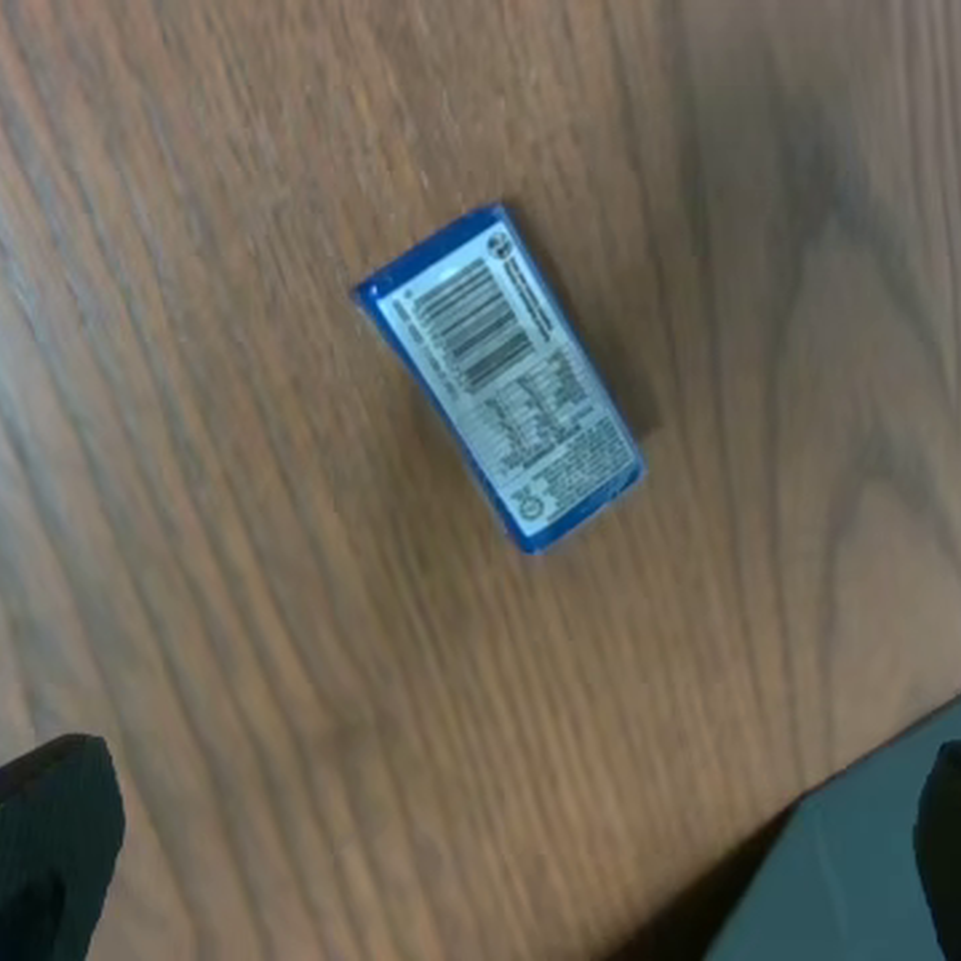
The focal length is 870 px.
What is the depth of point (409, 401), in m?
0.221
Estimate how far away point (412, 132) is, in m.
0.208
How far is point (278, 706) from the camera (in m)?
0.226
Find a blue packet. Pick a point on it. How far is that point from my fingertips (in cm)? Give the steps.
Where the fingertips would meet: pixel (503, 789), depth ≈ 9.5 cm
Blue packet: pixel (460, 302), depth ≈ 19.6 cm
Forward = object depth - fingertip depth = 19.6 - 9.5 = 10.1 cm
Right of the fingertips ≈ -1.1 cm
Down from the fingertips ≈ -7.4 cm
Straight-line distance = √(forward² + right² + down²) = √(10.1² + (-1.1)² + (-7.4)²) = 12.6 cm
